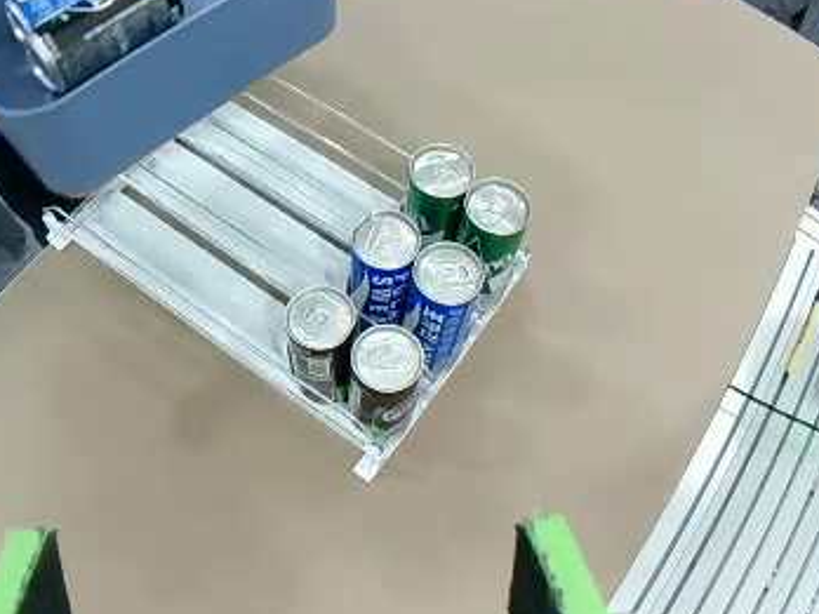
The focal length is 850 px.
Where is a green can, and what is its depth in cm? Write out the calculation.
Position in the image: (441, 172)
Opposite edges: (409, 190), (465, 197)
Size in the image = √((465 - 409)² + (197 - 190)²) = 56 px
Real size ≈ 4.3 cm
Depth = focal length × real size / size in the image = 850 × 4.3 / 56 = 65.3 cm
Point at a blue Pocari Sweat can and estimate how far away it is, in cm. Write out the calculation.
Position in the image: (384, 245)
Opposite edges: (352, 265), (413, 270)
Size in the image = √((413 - 352)² + (270 - 265)²) = 61 px
Real size ≈ 4.5 cm
Depth = focal length × real size / size in the image = 850 × 4.5 / 61 = 62.7 cm
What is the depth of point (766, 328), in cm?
86.3
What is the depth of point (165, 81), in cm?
60.1
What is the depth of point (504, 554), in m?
0.643
